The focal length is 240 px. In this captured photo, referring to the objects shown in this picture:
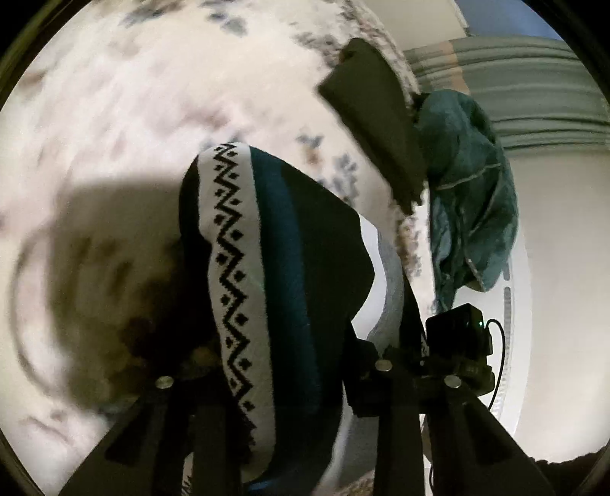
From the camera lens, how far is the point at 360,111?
29.8cm

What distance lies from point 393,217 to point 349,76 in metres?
0.27

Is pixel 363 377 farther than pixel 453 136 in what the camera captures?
No

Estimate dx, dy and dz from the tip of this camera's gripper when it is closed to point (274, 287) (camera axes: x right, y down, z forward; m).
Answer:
(-0.009, -0.026, -0.060)

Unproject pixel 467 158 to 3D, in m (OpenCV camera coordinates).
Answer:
(0.506, -0.310, 0.557)

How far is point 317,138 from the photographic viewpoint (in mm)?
262

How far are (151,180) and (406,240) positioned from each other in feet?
1.56

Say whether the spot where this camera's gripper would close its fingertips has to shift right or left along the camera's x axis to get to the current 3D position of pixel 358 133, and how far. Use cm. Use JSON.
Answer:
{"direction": "right", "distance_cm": 8.3}

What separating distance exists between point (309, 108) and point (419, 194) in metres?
0.30

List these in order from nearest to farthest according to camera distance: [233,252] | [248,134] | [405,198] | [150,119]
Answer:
[233,252]
[150,119]
[248,134]
[405,198]

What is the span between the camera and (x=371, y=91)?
31.1cm

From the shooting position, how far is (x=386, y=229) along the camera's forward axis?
0.40m

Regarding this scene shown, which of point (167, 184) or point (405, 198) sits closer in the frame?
point (167, 184)

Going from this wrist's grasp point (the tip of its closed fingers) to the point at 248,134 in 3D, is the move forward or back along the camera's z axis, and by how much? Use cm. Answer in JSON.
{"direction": "forward", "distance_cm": 5.7}

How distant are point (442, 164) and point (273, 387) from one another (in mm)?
717

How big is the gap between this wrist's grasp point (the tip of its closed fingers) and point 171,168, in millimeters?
131

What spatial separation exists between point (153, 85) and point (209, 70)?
0.06m

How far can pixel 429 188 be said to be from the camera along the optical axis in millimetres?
647

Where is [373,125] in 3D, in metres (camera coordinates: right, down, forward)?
(0.106, -0.208, 0.317)

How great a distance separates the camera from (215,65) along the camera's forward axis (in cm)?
15.6

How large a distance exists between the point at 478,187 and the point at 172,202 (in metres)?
0.86

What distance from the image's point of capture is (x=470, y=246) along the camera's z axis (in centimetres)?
68.7

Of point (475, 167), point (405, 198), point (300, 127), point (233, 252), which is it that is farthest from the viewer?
point (475, 167)

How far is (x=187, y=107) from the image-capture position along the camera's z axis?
0.14 m

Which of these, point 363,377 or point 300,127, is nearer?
point 363,377

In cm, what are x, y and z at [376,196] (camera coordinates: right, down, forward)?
(11.8, -10.3, 37.5)

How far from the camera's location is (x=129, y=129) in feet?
0.35
